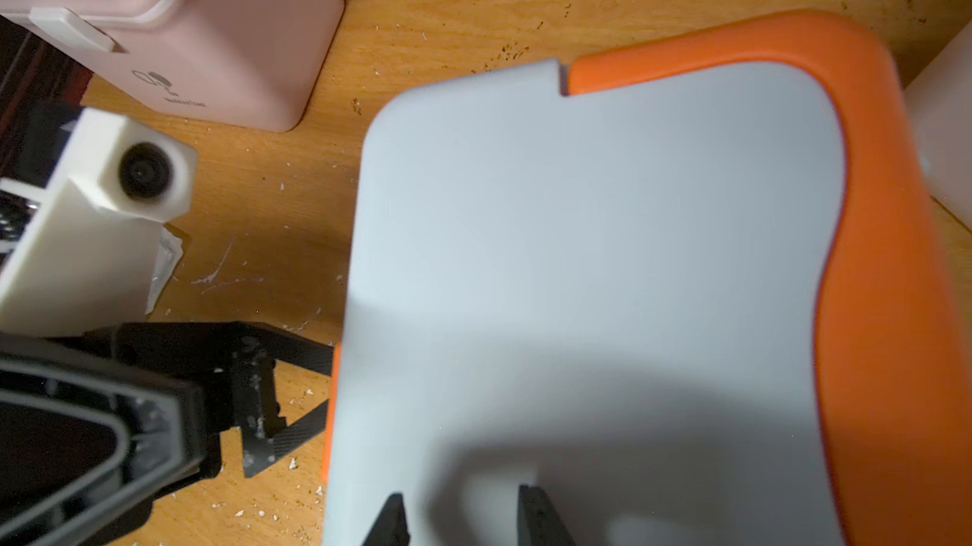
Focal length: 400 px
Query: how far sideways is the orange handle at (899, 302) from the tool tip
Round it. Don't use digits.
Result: Right by nine centimetres.
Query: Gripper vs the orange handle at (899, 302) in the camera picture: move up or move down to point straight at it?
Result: Up.
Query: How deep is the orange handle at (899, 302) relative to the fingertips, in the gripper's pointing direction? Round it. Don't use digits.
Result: One centimetre.
